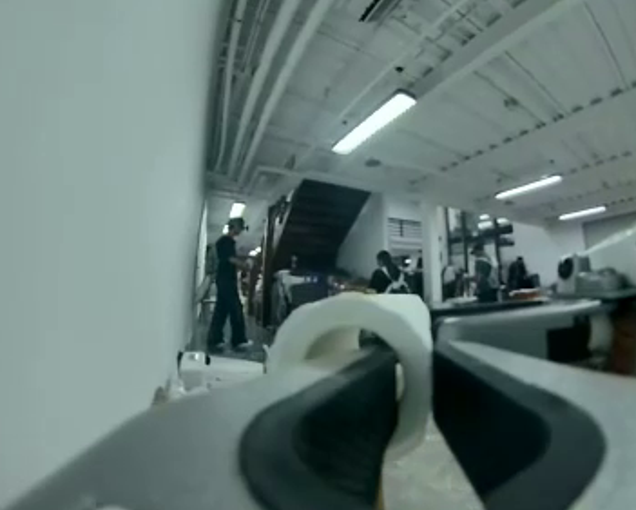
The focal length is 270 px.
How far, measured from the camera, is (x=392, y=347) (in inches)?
4.21

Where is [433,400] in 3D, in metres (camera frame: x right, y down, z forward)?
(0.043, 0.061, 0.101)

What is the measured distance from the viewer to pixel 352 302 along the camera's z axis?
112 mm

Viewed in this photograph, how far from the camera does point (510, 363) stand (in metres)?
0.076

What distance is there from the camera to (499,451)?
2.51 inches

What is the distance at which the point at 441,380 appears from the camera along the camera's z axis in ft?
0.321

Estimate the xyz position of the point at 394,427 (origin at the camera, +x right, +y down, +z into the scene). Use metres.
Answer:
(0.028, 0.076, 0.109)

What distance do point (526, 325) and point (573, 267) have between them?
92 mm

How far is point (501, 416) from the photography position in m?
0.061

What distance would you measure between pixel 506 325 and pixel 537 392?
0.070m

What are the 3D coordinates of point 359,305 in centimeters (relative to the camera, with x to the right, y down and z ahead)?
(1.6, 2.1, 11.2)

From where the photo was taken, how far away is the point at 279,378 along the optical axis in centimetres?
8.9

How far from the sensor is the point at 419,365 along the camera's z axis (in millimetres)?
102

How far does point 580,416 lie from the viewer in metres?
0.041
